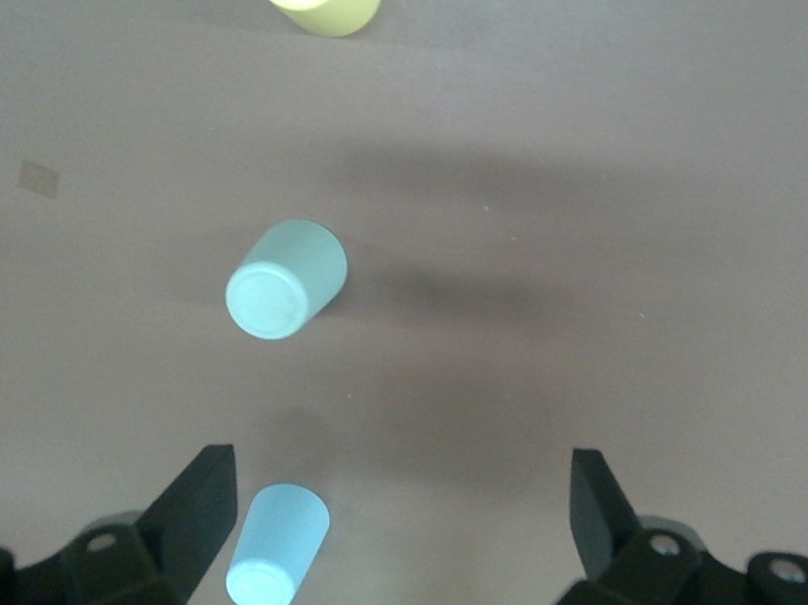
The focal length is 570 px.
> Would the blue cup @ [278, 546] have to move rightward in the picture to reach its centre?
Yes
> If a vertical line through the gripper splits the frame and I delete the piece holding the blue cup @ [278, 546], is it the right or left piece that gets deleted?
Left
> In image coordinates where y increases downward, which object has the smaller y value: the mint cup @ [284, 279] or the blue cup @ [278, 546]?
The mint cup
